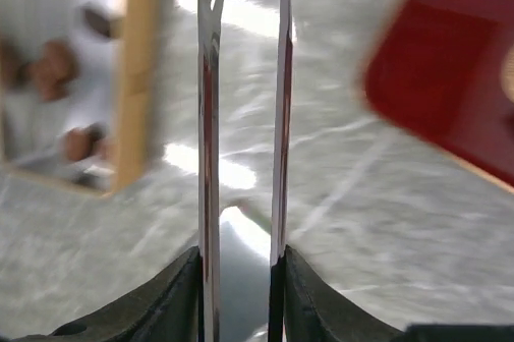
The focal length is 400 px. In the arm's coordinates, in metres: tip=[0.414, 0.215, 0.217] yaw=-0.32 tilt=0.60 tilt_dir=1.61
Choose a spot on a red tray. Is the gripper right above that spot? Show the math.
Red tray: pixel (475, 50)
Where the gripper would land: (309, 155)
Gap right in the picture ≈ 0.115 m
Gap up in the picture ≈ 0.081 m
Picture right, in the arm's axes = (cos(yaw), sin(yaw)) = (cos(-0.32), sin(-0.32)) = (0.949, -0.315)
Picture up, in the arm's axes = (-sin(yaw), cos(yaw)) = (0.315, 0.949)
Move = gap right · picture right + gap up · picture up = 0.115 · (0.949, -0.315) + 0.081 · (0.315, 0.949) = (0.135, 0.041) m
Target = tip + move = (0.414, 0.215) + (0.135, 0.041) = (0.549, 0.256) m
Length of the move = √(0.135² + 0.041²) = 0.141 m
Lined up (within 0.02 m)? 0.141 ≥ 0.02, so no
